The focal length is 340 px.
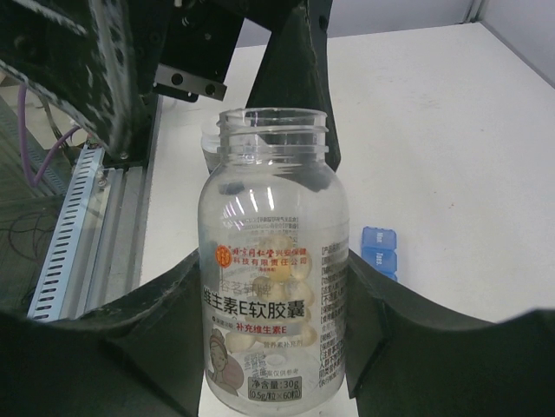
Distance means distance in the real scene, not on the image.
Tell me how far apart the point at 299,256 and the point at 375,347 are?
30 mm

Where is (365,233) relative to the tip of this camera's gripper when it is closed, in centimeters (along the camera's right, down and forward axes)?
(10.5, 0.9, 25.2)

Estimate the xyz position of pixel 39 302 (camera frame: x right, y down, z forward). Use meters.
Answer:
(-0.280, 0.107, 0.391)

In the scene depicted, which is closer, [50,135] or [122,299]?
[122,299]

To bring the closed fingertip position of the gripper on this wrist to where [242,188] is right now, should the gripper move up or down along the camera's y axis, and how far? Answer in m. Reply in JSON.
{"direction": "up", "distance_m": 0.024}

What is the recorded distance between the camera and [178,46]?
0.172 m

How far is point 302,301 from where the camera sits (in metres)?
0.096

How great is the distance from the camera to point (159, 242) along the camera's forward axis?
432 millimetres

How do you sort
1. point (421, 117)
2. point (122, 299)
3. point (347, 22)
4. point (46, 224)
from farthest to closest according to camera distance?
point (46, 224), point (347, 22), point (421, 117), point (122, 299)

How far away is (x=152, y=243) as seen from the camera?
1.414ft

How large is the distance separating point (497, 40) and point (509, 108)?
0.245 meters

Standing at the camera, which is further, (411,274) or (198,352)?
(411,274)

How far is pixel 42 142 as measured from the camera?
0.900 m

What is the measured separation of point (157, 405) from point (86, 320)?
1.07 inches

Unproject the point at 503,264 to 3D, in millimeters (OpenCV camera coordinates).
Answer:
(266, 63, 395)

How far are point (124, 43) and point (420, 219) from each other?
41.9 centimetres

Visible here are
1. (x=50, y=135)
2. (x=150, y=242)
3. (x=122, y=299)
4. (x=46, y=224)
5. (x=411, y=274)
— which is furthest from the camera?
(x=46, y=224)

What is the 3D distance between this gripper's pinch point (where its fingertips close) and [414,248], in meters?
0.314

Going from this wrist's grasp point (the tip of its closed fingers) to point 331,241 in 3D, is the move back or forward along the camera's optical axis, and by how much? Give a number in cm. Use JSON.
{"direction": "back", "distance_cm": 4.9}

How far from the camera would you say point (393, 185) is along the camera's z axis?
475 mm

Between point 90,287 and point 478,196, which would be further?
point 478,196

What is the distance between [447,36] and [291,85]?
0.746 metres

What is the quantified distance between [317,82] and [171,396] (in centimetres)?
13.1

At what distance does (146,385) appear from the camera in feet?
0.226

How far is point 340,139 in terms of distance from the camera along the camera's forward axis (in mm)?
536

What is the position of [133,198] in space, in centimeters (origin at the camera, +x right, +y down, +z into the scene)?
(-20.8, -1.8, 48.3)

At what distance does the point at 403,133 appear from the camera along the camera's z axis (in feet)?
1.772
